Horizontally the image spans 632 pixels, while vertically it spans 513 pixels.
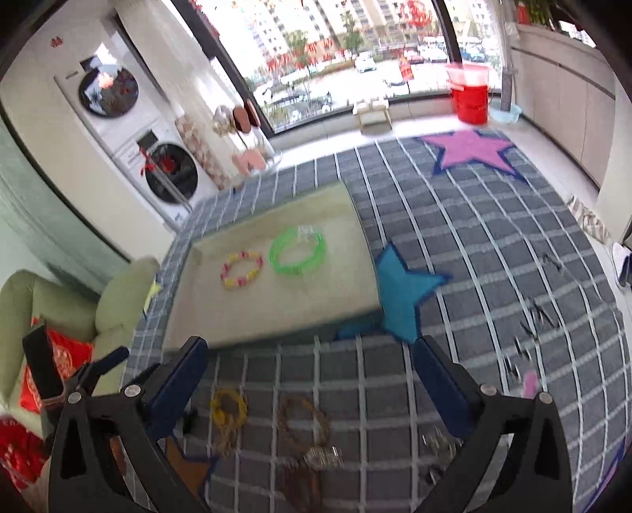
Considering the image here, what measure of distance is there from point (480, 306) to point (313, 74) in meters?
2.040

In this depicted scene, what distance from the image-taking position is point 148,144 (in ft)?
4.011

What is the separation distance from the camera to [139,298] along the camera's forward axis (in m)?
0.612

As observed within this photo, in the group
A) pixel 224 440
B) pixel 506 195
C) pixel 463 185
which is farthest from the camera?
pixel 463 185

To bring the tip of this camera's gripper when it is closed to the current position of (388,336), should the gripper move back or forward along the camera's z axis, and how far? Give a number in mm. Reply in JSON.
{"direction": "forward", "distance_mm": 85}

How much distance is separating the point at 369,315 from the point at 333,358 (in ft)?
0.184

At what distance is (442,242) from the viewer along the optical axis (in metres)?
0.246

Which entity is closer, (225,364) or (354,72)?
(225,364)

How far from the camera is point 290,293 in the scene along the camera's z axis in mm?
285

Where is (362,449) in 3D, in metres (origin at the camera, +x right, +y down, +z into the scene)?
(0.045, 0.153, 0.160)

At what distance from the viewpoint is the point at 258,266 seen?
0.326 m

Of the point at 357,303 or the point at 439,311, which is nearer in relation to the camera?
the point at 439,311

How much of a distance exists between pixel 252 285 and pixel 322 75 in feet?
6.386

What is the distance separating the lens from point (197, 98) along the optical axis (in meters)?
1.441

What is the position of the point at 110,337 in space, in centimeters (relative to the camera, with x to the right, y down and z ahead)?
(-66.3, 22.6, 58.1)

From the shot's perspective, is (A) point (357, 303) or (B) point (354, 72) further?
(B) point (354, 72)

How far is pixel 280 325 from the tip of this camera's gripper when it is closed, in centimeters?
14.3

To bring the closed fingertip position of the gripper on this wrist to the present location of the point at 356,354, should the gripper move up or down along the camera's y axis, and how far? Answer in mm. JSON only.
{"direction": "down", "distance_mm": 44}

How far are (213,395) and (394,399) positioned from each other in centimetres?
20.2

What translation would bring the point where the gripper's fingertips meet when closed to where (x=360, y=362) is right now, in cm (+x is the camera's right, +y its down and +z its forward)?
(4.6, 5.0, 8.1)

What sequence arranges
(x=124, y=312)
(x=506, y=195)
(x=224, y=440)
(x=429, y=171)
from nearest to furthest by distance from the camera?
(x=224, y=440)
(x=506, y=195)
(x=429, y=171)
(x=124, y=312)

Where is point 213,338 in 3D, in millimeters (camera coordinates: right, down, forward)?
(-125, 90, 292)

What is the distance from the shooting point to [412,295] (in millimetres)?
228

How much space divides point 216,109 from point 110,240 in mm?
1291

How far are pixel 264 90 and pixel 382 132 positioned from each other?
40.61 inches

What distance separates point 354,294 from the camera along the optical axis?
0.830 ft

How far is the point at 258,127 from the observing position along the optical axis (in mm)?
1630
